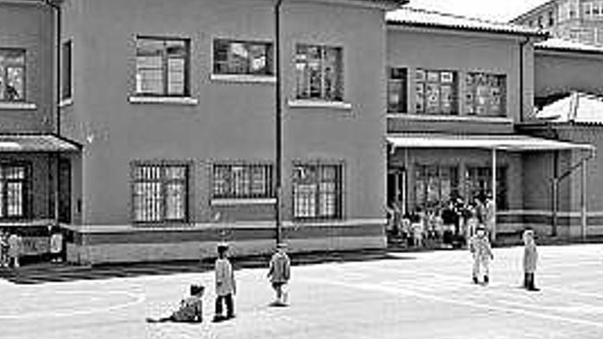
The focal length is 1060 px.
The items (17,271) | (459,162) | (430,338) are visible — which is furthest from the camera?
(459,162)

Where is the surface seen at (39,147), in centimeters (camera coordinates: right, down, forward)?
(-716, -60, 2905)

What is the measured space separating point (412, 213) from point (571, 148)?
6.37m

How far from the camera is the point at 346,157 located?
32661 mm

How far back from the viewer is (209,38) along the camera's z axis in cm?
3053

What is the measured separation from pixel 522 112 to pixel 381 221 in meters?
9.91

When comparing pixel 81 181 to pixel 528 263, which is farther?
pixel 81 181

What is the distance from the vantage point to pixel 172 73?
1194 inches

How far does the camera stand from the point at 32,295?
22586 millimetres

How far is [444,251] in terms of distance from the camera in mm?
33333

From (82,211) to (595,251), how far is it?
1591cm

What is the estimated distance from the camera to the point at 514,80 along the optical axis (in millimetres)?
40143

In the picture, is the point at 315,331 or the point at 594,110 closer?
the point at 315,331

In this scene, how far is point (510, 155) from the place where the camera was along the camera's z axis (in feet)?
131

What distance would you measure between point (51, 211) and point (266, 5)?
8758 mm

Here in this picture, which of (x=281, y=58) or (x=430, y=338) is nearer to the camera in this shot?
(x=430, y=338)

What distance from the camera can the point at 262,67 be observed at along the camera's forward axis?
31620 millimetres

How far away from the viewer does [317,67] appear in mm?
32751

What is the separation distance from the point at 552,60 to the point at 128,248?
2207 cm

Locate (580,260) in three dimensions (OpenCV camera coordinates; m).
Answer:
(7.96, 2.59, 30.15)

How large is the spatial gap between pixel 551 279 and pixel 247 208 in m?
9.64

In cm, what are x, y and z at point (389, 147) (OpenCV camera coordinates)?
(287, -72, 3456)

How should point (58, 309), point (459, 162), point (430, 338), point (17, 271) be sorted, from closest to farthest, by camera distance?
point (430, 338), point (58, 309), point (17, 271), point (459, 162)
